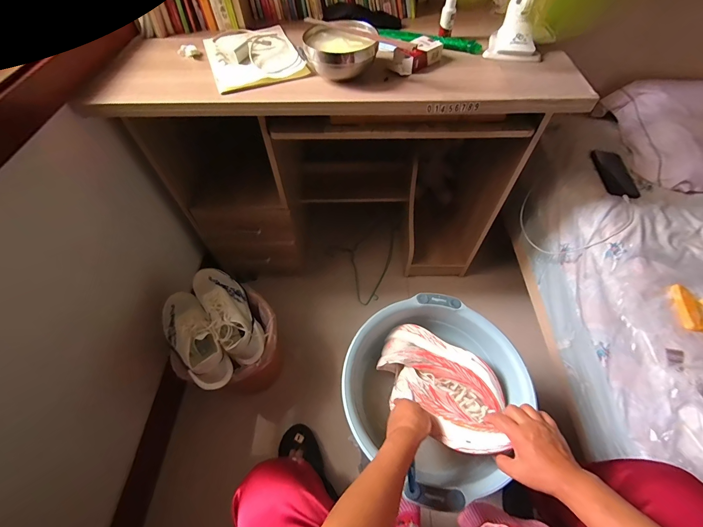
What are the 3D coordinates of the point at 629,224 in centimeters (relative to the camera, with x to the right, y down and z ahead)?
(65.4, -9.3, 71.9)

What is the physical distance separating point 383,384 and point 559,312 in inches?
20.67

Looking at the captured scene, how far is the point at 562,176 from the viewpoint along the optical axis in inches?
34.12

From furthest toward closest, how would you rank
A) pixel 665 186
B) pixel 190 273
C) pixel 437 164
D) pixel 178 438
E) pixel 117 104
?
pixel 437 164, pixel 190 273, pixel 178 438, pixel 665 186, pixel 117 104

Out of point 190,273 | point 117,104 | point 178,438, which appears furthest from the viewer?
point 190,273

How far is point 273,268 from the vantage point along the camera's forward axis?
1.125 meters

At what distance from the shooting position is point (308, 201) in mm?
1112

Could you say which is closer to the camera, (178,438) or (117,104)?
(117,104)

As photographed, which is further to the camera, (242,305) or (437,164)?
(437,164)

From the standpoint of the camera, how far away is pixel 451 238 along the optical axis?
1165 mm

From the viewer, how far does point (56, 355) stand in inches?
24.76

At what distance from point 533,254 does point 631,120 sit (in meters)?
0.460

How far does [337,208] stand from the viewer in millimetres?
1306

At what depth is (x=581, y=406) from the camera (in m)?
0.757

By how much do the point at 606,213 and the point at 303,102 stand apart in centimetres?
76.3

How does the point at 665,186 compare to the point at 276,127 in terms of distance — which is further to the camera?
the point at 665,186

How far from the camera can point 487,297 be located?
3.650 ft

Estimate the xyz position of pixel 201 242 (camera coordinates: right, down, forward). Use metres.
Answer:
(-0.520, -0.071, 1.057)

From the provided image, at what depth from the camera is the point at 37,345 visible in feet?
1.963

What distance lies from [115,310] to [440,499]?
32.69 inches

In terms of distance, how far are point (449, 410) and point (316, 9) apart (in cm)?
97.5

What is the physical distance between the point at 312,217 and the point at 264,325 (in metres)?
0.543

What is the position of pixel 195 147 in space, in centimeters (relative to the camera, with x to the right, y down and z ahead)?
(-42.2, -31.4, 82.8)
